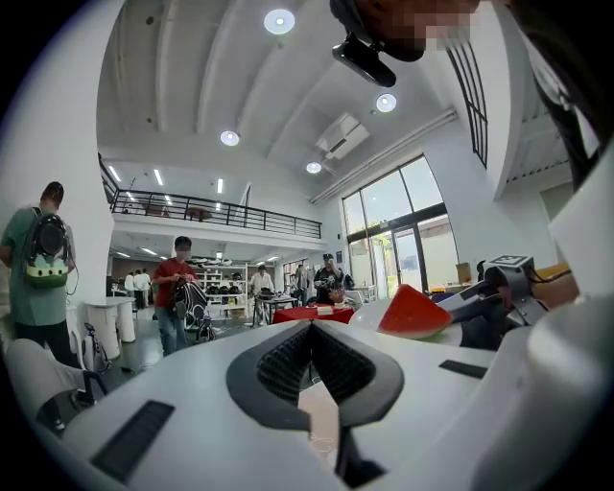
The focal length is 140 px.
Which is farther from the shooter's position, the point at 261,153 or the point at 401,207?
the point at 261,153

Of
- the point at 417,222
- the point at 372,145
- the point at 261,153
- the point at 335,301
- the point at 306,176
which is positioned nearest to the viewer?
the point at 335,301

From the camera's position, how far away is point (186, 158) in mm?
3781

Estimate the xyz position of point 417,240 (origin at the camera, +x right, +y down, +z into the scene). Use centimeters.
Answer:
(299.2, -23.0, 349.7)

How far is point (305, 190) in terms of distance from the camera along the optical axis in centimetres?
616.1

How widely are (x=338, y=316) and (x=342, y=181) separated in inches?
193.36

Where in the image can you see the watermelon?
(414, 315)

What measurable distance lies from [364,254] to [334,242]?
1257 mm

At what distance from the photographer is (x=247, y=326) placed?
9.969ft

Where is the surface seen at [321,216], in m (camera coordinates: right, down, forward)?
(0.534, -1.423, 6.307)

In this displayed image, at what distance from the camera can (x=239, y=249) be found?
5.04 meters

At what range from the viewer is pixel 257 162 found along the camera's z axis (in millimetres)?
5084

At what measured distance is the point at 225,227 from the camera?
3900 mm

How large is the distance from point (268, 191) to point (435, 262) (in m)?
6.02

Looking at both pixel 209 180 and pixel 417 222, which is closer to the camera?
pixel 417 222

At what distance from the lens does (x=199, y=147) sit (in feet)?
12.69

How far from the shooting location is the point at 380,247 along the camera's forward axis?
14.747 feet

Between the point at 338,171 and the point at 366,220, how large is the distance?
2.29m
